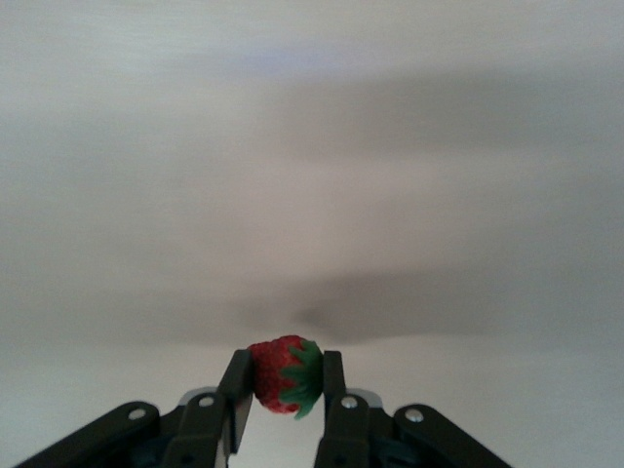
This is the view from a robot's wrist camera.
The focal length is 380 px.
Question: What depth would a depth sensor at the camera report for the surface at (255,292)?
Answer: 19.8 cm.

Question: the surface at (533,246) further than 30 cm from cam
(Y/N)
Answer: N.

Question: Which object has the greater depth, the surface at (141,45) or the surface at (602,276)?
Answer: The surface at (602,276).

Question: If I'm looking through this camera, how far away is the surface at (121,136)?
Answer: 16.9 cm.

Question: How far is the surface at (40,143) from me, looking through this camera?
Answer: 17.3 cm.

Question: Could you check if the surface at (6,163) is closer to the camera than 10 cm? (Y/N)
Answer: N.

